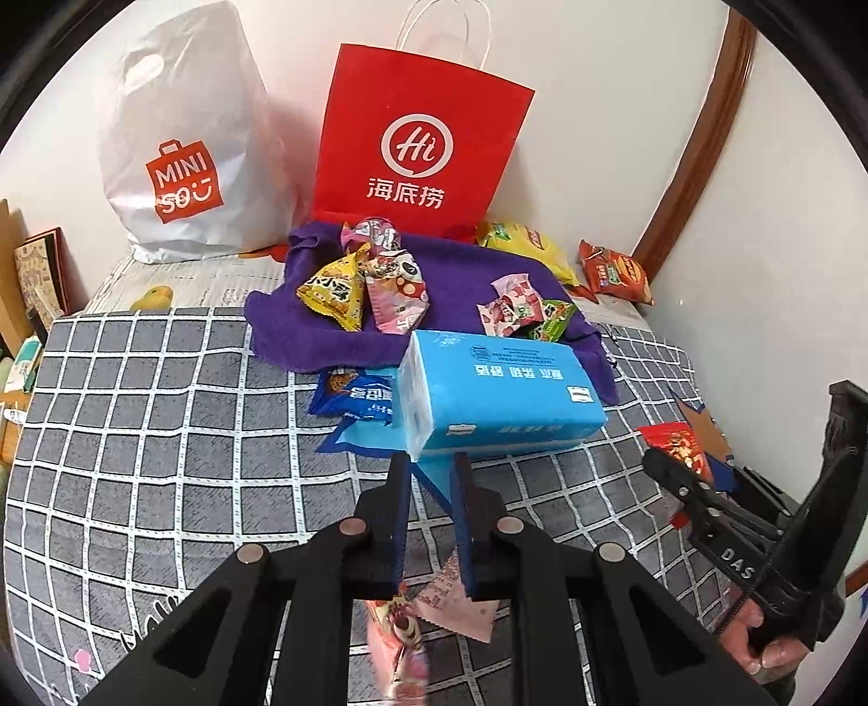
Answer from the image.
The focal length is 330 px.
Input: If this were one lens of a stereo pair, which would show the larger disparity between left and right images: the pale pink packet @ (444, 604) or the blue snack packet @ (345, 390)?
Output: the pale pink packet
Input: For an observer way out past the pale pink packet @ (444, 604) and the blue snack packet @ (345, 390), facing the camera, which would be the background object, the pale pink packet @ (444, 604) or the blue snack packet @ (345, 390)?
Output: the pale pink packet
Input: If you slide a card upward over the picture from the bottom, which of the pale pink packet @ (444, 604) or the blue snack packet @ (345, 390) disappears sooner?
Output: the pale pink packet
